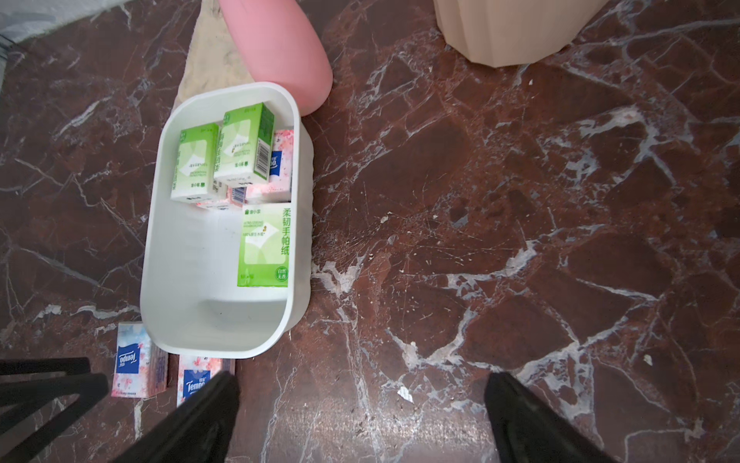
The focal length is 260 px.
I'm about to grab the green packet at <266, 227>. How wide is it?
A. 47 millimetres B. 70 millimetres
A
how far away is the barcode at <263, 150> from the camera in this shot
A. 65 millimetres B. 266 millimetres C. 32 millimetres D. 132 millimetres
B
